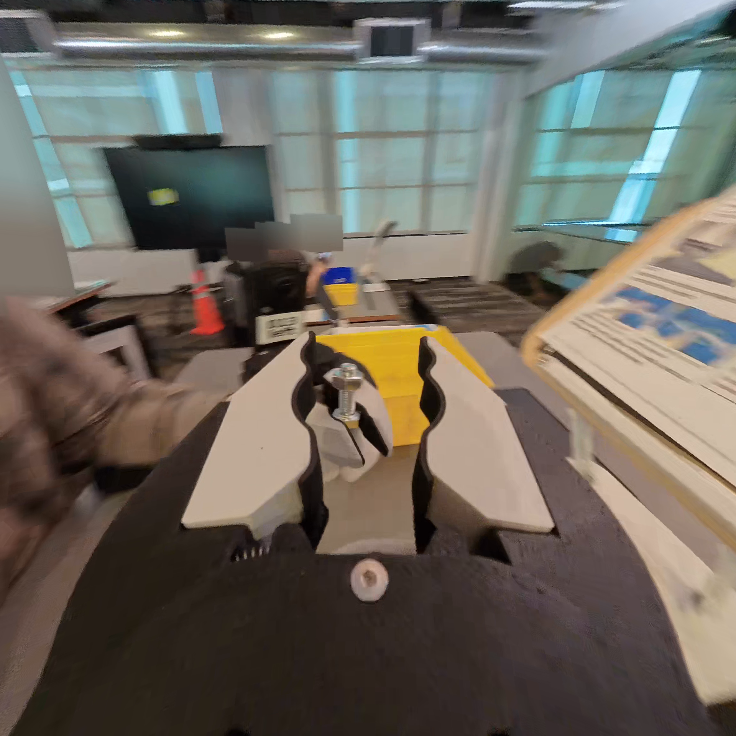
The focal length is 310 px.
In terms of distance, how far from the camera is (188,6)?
3239mm

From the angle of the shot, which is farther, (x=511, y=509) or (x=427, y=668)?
(x=511, y=509)

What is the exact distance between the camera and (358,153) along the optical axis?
4.531 metres

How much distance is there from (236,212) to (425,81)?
324.9cm

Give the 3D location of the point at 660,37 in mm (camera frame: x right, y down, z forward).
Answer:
(2273, -2568, 2401)

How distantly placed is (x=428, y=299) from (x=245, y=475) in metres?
4.780

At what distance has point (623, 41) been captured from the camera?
2656 mm

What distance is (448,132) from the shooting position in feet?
14.804

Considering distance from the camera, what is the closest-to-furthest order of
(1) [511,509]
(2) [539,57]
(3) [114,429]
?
(1) [511,509], (3) [114,429], (2) [539,57]

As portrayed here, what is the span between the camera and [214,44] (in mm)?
3186

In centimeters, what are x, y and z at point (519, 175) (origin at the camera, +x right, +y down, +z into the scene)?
(223.4, -282.6, 454.0)

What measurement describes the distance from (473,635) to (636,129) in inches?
268.91

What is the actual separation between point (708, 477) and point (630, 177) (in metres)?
6.727

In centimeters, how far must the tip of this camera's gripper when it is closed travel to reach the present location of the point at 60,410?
39.1

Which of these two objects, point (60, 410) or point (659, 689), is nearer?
point (659, 689)

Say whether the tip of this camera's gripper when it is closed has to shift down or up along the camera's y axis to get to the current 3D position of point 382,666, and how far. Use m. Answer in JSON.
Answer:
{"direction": "down", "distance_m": 0.055}

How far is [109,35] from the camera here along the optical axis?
306.7 centimetres

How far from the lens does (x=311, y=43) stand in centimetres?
327.4

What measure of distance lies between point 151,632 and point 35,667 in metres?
0.382

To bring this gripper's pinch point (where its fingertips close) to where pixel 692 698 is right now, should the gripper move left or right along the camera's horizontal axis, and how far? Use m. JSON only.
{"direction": "right", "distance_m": 0.044}

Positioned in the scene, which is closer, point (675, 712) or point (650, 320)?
point (675, 712)

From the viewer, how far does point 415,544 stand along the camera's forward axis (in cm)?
33.2

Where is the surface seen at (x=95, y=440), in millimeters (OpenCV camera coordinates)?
(-335, 89, 380)

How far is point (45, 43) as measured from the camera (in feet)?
9.936

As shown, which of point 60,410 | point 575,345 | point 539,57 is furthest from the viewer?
point 539,57

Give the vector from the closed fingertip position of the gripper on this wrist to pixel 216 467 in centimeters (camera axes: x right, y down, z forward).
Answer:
(-3.6, 3.8, -8.0)

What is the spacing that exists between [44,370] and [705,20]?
13.366ft
